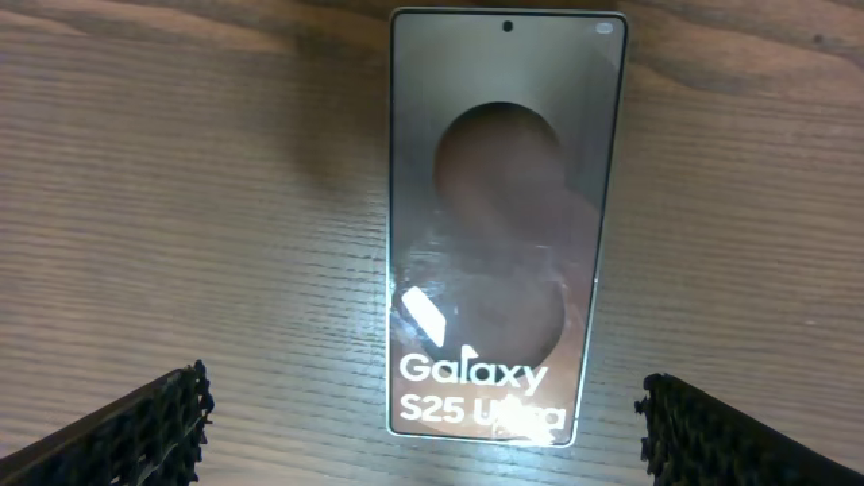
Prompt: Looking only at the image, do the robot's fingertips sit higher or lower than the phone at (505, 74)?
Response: The robot's fingertips are lower in the image.

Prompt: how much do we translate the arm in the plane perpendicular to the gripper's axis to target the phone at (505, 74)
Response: Shift it 0.9 inches right and 2.3 inches up.

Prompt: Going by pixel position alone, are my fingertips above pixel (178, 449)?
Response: Yes.

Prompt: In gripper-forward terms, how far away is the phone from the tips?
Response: About 3.2 inches, forward only.

